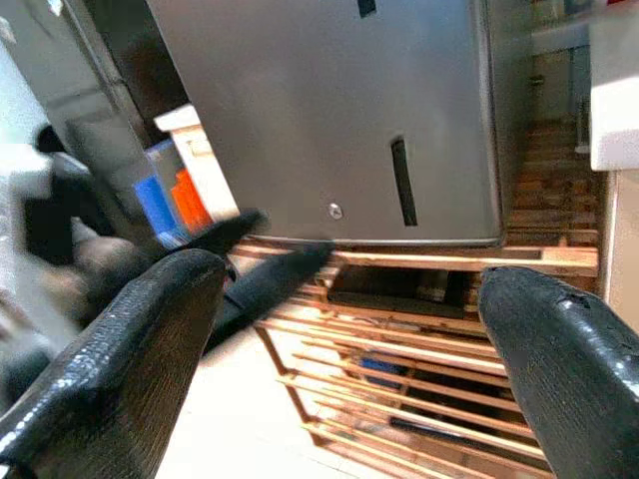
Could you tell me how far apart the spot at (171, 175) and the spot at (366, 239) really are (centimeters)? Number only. 80.4
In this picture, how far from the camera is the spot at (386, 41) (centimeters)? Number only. 38.6
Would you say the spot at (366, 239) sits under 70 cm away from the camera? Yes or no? yes
